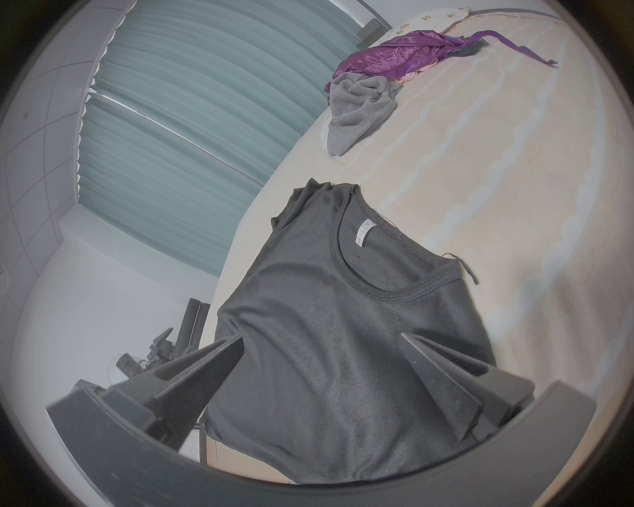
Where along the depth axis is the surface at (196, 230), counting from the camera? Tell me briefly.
Roughly 184.5 cm from the viewpoint.
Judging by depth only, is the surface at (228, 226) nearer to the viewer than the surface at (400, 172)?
No
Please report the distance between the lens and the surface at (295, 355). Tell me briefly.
18.5 cm from the camera.
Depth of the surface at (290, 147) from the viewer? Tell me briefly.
The surface at (290, 147) sits about 140.4 cm away.
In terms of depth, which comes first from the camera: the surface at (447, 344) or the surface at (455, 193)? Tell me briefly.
The closer one is the surface at (447, 344).
